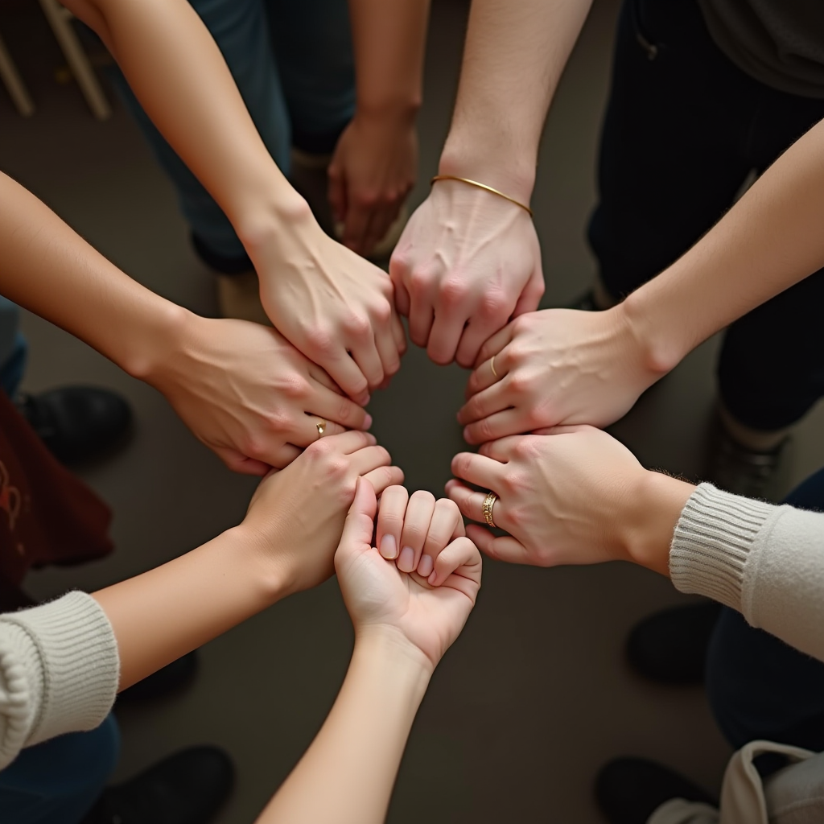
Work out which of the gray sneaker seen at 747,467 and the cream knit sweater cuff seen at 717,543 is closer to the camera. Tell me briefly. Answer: The cream knit sweater cuff is closer to the camera.
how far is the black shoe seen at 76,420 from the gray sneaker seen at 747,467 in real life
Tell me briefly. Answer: Roughly 0.94 m.
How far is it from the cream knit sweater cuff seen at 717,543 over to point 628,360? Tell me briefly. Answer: About 0.26 m, straight-line.
